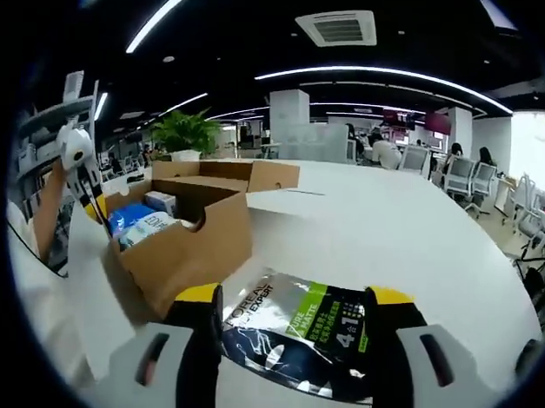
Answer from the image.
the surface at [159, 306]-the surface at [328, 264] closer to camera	the surface at [159, 306]
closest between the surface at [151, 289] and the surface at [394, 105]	the surface at [151, 289]
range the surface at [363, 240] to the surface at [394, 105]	587.7 cm
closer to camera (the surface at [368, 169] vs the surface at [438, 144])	the surface at [368, 169]
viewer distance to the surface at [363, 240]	26.2 cm
